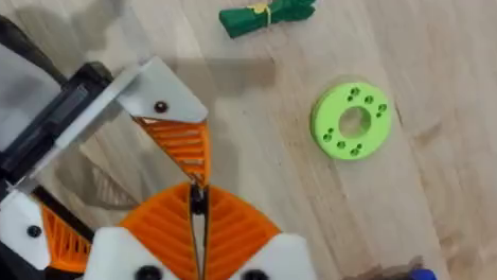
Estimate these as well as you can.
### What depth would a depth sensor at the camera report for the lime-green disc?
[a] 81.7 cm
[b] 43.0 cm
[b] 43.0 cm

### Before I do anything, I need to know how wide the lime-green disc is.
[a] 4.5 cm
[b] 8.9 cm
[b] 8.9 cm

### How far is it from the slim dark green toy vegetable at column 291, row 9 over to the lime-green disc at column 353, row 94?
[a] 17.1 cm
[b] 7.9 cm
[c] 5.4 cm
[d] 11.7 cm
[d] 11.7 cm

